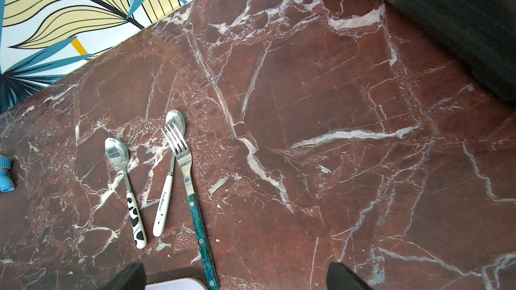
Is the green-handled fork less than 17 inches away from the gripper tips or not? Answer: Yes
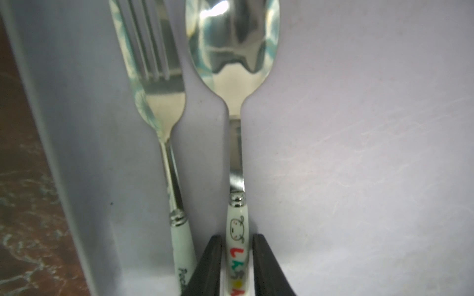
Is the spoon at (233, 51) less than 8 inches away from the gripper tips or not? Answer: Yes
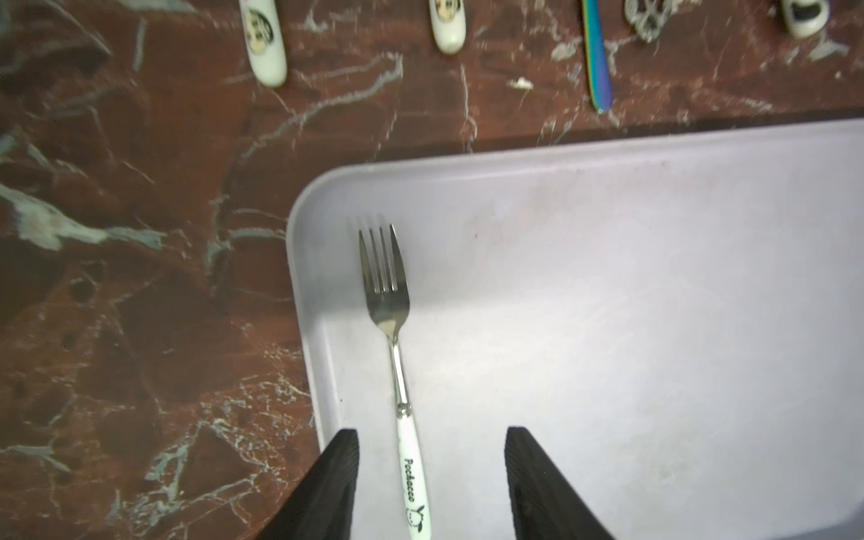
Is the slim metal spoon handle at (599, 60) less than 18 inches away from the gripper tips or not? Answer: Yes
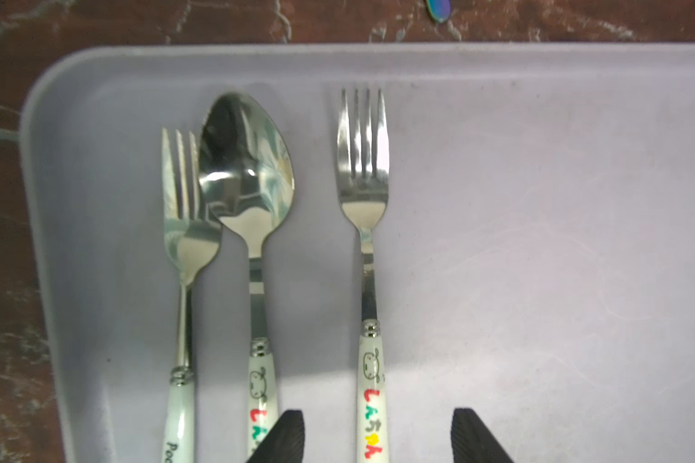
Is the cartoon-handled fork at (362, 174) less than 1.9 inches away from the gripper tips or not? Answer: No
